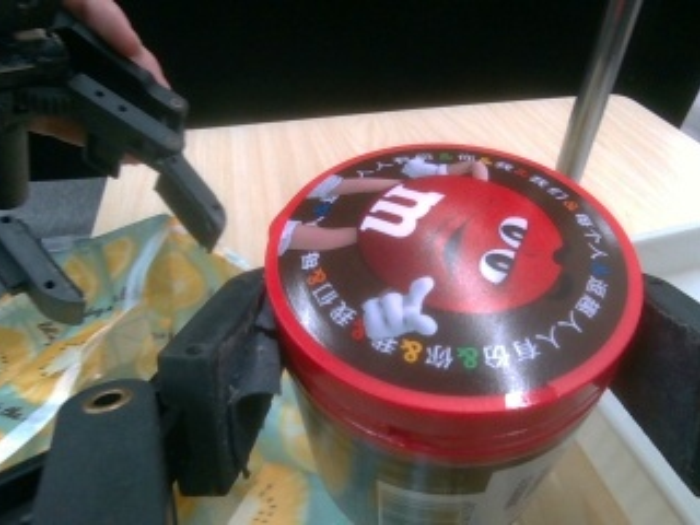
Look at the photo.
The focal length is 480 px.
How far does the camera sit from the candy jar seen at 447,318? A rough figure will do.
The camera is 7 cm from the candy jar seen at 447,318.
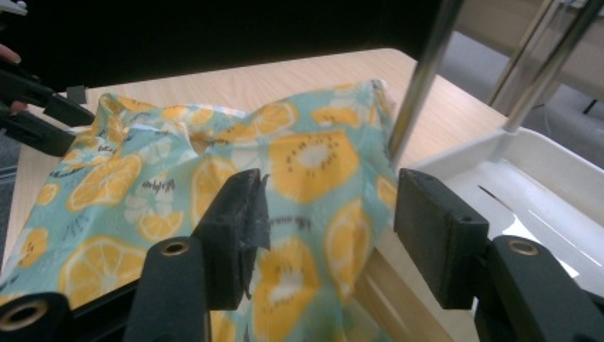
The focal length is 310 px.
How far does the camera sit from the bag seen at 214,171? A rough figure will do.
The camera is 17 cm from the bag seen at 214,171.
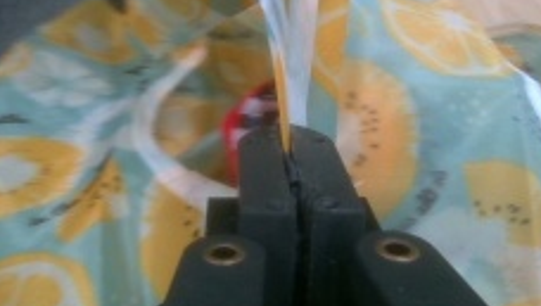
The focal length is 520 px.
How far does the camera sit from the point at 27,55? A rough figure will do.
The camera is 23 cm from the point at 27,55.
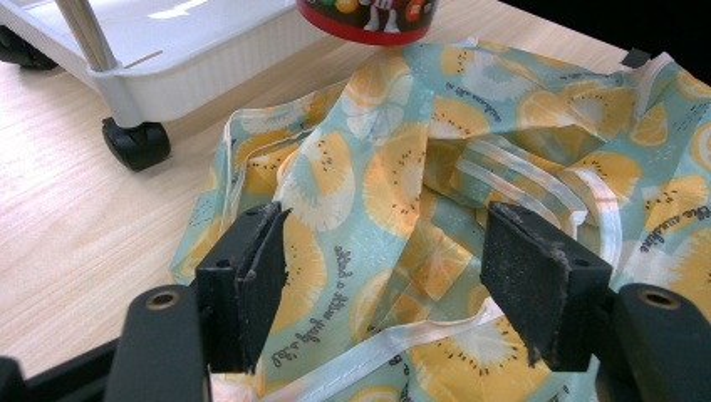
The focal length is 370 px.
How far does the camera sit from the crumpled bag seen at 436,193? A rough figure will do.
The camera is 22 cm from the crumpled bag seen at 436,193.
